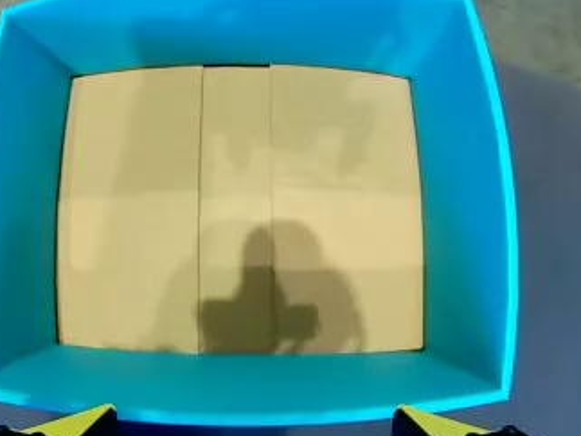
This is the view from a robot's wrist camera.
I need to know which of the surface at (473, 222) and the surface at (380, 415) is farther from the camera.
the surface at (473, 222)

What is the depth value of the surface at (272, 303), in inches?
13.1 in

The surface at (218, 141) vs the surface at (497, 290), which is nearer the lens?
the surface at (497, 290)

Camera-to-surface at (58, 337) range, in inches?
12.1 in

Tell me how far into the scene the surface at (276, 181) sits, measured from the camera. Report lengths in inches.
13.6 in

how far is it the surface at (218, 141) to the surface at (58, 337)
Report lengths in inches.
9.7 in

